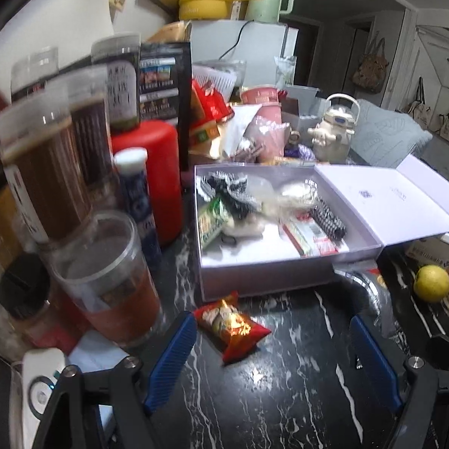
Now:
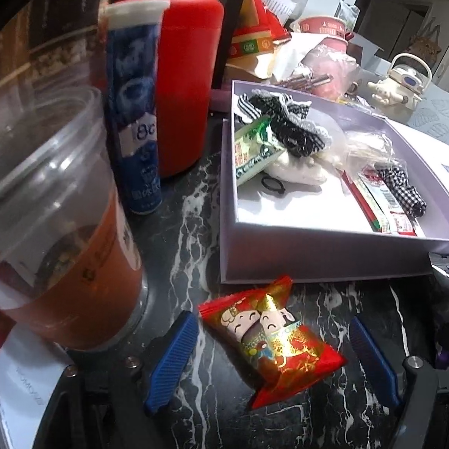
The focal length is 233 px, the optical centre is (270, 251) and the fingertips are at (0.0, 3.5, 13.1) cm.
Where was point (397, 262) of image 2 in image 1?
[316, 274]
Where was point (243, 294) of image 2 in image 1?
[213, 304]
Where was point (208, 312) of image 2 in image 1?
[197, 315]
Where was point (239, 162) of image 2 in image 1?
[205, 229]
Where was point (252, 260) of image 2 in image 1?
[218, 286]
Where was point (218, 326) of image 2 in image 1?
[201, 321]
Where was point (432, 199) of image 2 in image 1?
[350, 222]
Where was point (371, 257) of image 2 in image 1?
[295, 274]
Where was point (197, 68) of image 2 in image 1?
[169, 176]
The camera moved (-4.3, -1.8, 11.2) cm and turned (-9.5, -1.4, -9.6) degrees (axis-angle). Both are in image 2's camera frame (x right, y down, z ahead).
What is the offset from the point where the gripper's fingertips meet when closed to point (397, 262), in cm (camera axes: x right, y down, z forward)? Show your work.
Same point in image 1: (316, 274)
Lens distortion: too large to triangulate
Depth by eye ≈ 15.3 cm
Right of the camera ≈ 9.3 cm
Down from the camera ≈ 0.8 cm
Offset = (right, down, depth) − fingertips = (9.3, 0.8, 15.3) − (0.0, 3.5, 13.1) = (9.3, -2.7, 2.2) cm
Would closing now pinch that exact spot? no
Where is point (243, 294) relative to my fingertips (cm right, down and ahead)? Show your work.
Same point in image 1: (213, 304)
Lens distortion: small
Corrected for the turn = (213, 304) rotated by (9.5, 1.4, 9.6) degrees = (215, 255)
Disparity in y = 255 − 294 = -39 px
Pixels from centre = 255 − 251 = 4 px
Depth = (focal length × move down − pixels from centre × move ahead) / disparity = (233 × (-1.8) − 4 × 11.2) / (-39) = (-419.4 − 44.8) / (-39) = -464.2 / (-39) = 11.9 cm
Right of the camera = (x − centre x) × depth / focal length = (243 − 270) × 11.9 / 233 = -1.4 cm
Down from the camera = (y − centre y) × depth / focal length = (294 − 251) × 11.9 / 233 = 2.2 cm
Offset = (right, down, depth) − fingertips = (-1.4, 2.2, 11.9) − (0.0, 3.5, 13.1) = (-1.4, -1.3, -1.2) cm
Would closing now pinch that exact spot? maybe
